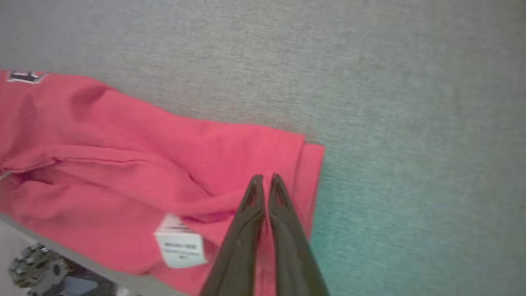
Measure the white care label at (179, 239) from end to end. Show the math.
Real size ≈ 3.3 cm
Endpoints: (170, 213), (189, 267)
Size in pixels = √((189 - 170)² + (267 - 213)²) = 57 px
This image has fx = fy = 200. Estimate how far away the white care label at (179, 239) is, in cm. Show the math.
Depth = focal length · real size / size in pixels = 200 · 3.3 / 57 = 11.6 cm
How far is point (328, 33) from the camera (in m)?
0.13
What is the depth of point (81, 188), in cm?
15.0
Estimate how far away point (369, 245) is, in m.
0.12
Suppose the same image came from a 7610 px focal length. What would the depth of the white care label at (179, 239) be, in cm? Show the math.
Depth = focal length · real size / size in pixels = 7610 · 3.3 / 57 = 440.6 cm
